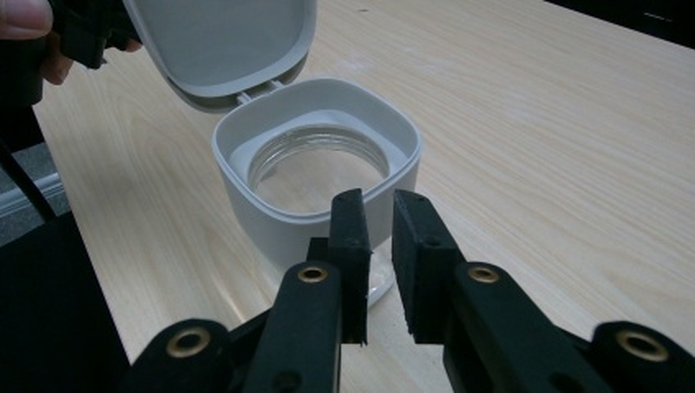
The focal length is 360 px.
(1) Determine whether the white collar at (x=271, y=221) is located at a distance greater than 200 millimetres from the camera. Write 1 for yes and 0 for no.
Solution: 0
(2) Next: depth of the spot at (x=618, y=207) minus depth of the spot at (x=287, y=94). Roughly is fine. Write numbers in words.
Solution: eighty-three millimetres
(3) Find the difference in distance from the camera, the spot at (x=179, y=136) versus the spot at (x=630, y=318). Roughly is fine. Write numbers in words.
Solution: one hundred two millimetres
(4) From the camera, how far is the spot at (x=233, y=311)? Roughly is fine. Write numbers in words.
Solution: two hundred one millimetres
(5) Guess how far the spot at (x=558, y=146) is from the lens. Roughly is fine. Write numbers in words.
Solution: two hundred eighty-nine millimetres
